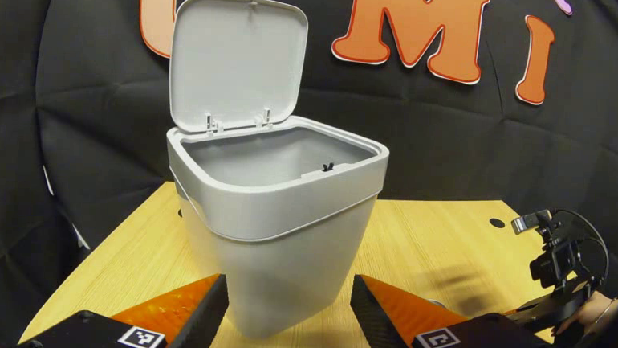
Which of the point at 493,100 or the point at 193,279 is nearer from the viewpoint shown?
the point at 193,279

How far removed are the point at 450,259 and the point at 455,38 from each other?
57.3cm

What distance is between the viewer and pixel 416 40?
438 mm

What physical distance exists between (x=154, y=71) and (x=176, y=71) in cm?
32.6

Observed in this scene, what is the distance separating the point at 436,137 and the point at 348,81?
0.946ft

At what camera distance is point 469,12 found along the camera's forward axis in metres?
0.38

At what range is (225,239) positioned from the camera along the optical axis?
198mm

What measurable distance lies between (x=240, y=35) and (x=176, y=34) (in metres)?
0.09

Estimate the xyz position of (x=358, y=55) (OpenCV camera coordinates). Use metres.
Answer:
(0.104, -0.268, 0.462)

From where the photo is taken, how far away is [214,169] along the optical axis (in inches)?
13.77

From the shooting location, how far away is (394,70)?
0.48 metres

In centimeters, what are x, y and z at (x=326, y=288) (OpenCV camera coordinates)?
(2.8, 18.7, 33.8)

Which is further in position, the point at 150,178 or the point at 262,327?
the point at 150,178

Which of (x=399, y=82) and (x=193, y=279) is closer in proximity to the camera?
(x=193, y=279)

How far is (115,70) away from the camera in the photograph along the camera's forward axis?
437 millimetres

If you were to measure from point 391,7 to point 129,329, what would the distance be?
608 millimetres

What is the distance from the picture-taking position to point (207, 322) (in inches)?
3.86

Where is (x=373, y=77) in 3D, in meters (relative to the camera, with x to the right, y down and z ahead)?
(0.140, -0.228, 0.496)

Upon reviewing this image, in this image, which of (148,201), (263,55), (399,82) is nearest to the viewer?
(263,55)

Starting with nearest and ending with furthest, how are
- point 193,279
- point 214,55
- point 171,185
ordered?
point 214,55 < point 193,279 < point 171,185

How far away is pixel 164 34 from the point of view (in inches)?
16.39

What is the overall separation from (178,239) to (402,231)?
0.53 metres

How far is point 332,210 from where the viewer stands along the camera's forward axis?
0.24 m
